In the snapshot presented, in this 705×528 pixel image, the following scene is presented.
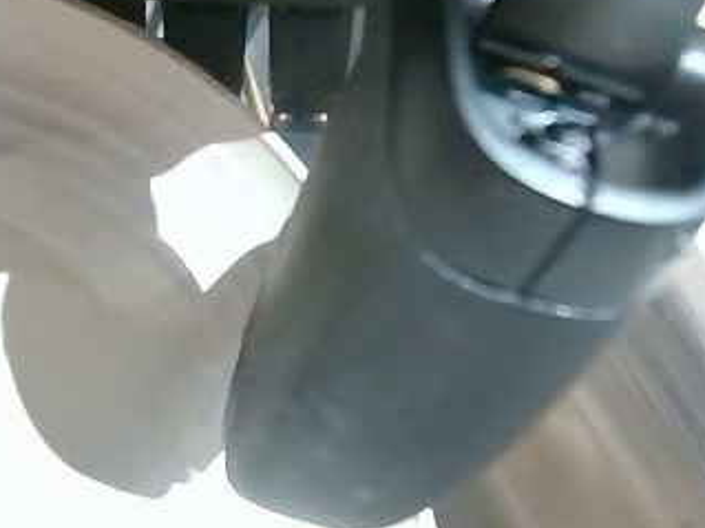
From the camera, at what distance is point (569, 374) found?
0.064 metres

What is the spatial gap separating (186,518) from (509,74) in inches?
4.14

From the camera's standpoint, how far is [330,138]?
2.19 inches

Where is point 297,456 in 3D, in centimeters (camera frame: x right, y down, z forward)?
(-0.6, 2.1, 7.6)

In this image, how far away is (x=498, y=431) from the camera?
0.222 feet

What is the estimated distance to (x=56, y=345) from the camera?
112 mm

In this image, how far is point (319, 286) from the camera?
6.2cm

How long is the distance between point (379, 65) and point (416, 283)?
18 millimetres

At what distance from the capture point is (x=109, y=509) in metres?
0.119

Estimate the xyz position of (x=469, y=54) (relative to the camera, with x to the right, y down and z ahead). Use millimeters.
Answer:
(8, -15, 47)

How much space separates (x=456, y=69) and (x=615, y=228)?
0.015 metres

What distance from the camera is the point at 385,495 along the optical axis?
7.6cm

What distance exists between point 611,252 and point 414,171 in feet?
0.048

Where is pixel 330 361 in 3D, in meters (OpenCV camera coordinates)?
(-0.002, 0.009, 0.065)

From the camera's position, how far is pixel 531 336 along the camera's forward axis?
0.055 meters

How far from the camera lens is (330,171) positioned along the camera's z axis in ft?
0.182

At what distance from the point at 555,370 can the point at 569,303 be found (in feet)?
0.033
